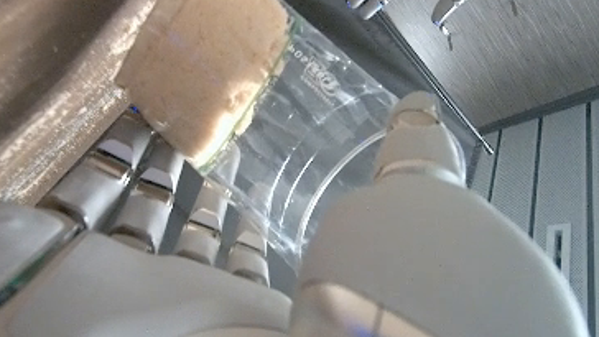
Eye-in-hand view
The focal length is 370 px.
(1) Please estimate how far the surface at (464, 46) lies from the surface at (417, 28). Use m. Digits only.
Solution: 0.28
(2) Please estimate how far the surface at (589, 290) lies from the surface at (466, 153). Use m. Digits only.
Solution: 0.97
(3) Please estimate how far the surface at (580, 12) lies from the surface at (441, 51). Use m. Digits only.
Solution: 0.59
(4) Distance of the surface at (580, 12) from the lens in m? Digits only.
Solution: 2.06
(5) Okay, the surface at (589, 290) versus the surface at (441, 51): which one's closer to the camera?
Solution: surface at (589, 290)
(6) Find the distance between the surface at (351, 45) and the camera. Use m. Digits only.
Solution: 1.09
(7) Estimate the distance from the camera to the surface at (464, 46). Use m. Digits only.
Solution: 2.21
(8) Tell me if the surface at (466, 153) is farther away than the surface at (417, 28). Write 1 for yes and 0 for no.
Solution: 0
